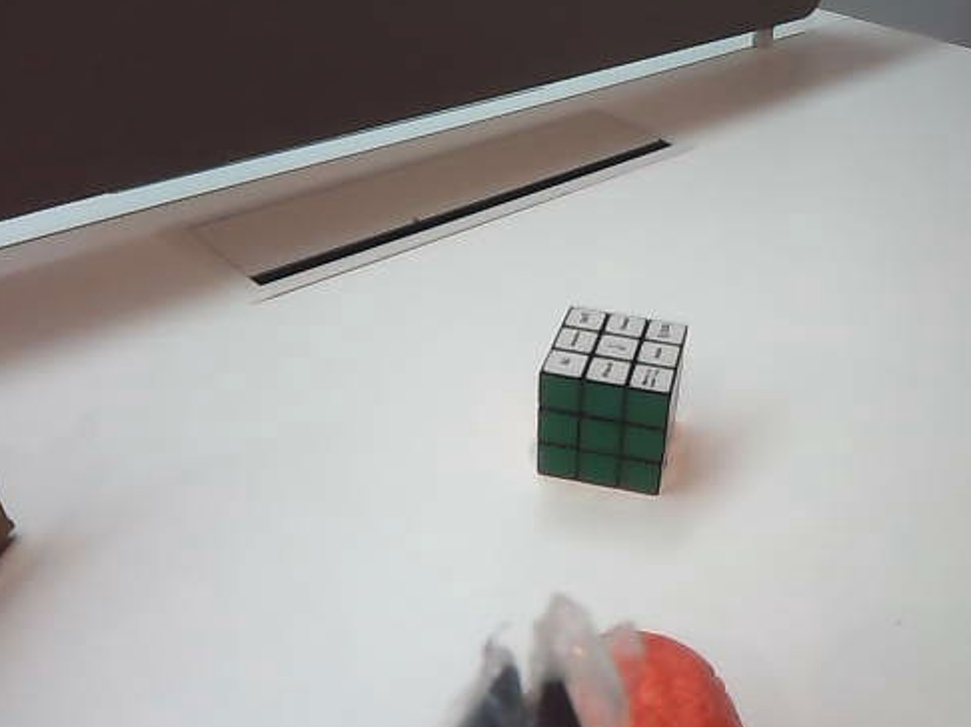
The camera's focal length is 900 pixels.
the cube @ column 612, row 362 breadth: 58 millimetres.
